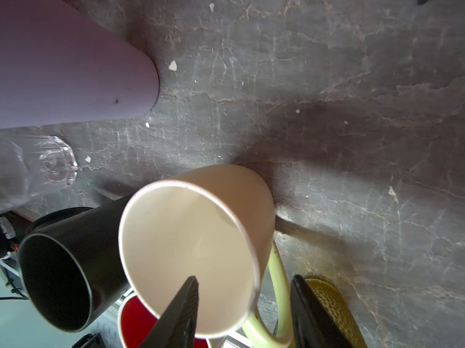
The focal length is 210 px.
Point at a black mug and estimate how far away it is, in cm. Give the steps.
Location: (89, 270)
Edge pixels: (68, 217), (102, 312)
Size in pixels = √((102 - 68)² + (312 - 217)²) = 101 px
Physical size ≈ 7.5 cm
Depth = focal length × physical size / size in pixels = 210 × 7.5 / 101 = 15.6 cm
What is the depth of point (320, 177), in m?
0.176
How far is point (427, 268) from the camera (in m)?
0.164
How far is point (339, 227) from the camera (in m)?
0.179
